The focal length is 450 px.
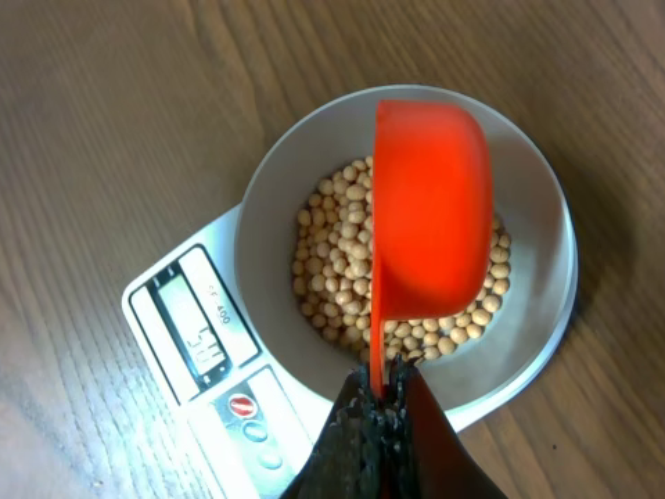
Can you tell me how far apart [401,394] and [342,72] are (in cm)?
22.3

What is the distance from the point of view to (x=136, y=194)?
0.919 ft

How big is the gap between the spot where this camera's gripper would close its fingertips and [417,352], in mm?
98

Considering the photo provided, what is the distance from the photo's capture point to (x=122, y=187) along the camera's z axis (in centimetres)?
28.3

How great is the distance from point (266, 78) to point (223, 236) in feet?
0.34

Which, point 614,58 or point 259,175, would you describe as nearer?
point 259,175

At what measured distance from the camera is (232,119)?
0.27 m

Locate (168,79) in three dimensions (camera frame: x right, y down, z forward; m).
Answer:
(-0.101, -0.105, 0.287)

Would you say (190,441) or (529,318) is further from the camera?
(190,441)

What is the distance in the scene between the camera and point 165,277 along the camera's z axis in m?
0.25

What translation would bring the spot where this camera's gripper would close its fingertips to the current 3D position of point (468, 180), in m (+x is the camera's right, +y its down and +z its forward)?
(0.023, -0.050, 0.005)

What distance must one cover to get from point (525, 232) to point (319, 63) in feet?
0.54

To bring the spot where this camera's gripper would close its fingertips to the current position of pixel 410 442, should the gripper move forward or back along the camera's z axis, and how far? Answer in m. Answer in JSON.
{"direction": "back", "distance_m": 0.030}

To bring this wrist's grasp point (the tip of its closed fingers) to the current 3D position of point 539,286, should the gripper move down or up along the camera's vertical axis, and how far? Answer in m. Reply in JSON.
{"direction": "up", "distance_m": 0.021}

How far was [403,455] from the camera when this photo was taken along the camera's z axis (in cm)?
6.4

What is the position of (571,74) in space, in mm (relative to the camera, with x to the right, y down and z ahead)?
(130, -96, 233)

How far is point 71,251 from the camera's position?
284mm

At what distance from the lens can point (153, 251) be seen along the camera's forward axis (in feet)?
0.89

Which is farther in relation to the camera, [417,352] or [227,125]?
[227,125]

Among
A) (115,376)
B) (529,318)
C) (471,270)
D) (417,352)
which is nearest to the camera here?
(471,270)

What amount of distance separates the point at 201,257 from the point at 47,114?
6.22 inches

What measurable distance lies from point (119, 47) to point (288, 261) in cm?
20.5

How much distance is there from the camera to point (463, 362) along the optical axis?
0.17 metres

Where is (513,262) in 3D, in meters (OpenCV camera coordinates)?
(0.076, 0.005, 0.182)

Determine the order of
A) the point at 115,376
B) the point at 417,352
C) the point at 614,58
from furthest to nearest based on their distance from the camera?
1. the point at 115,376
2. the point at 614,58
3. the point at 417,352

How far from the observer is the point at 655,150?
218mm

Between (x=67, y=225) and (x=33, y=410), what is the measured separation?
4.32 inches
